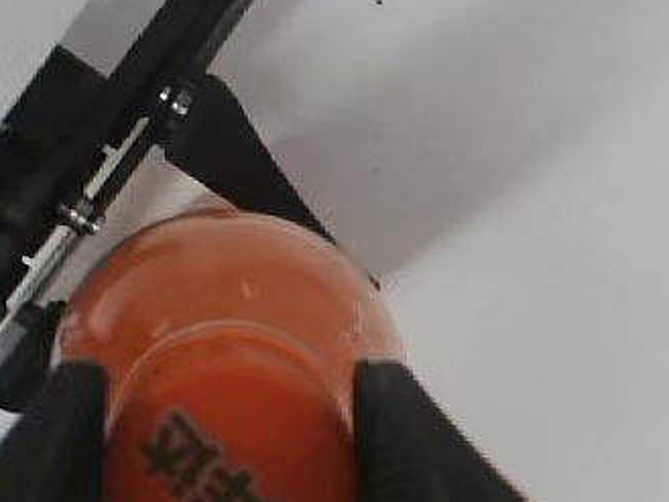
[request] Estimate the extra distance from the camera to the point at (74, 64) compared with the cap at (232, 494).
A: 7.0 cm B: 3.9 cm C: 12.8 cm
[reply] C
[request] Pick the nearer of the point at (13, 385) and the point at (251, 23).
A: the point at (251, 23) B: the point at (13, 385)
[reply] B
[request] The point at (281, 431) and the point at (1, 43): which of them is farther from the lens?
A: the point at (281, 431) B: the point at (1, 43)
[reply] B
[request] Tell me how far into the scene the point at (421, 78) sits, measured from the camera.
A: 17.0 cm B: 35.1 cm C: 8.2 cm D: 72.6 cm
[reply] B
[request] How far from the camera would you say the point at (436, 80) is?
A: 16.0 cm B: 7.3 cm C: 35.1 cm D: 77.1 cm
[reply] C
